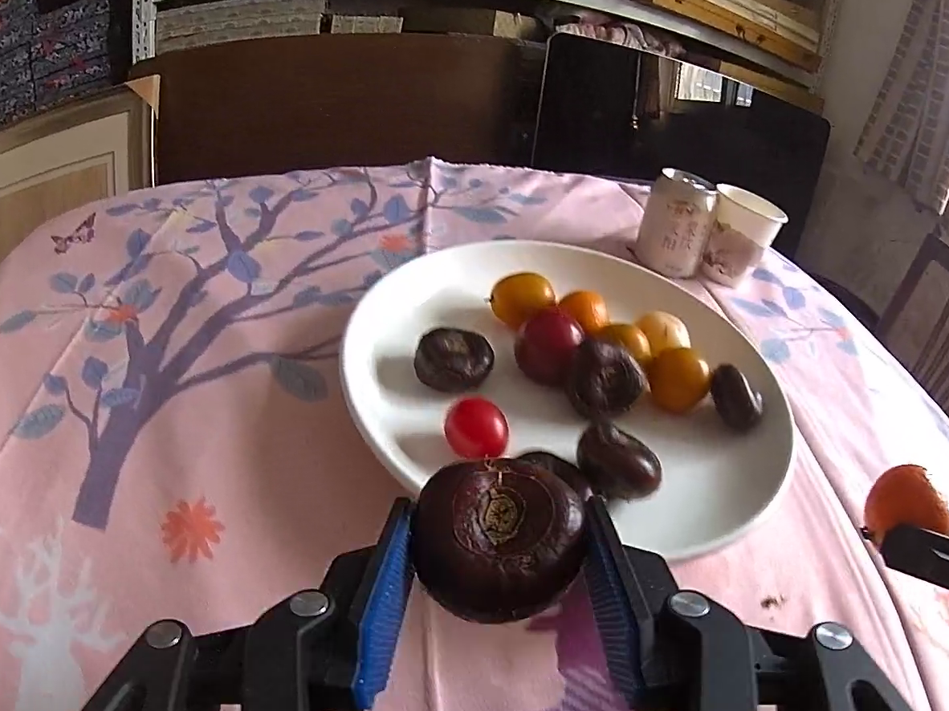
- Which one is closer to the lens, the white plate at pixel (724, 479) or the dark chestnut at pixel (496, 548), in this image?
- the dark chestnut
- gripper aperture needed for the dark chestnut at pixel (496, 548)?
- approx. 3.9 centimetres
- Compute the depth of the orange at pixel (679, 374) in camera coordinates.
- approx. 26.1 centimetres
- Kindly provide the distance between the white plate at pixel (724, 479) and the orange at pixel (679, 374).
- approx. 6.3 centimetres
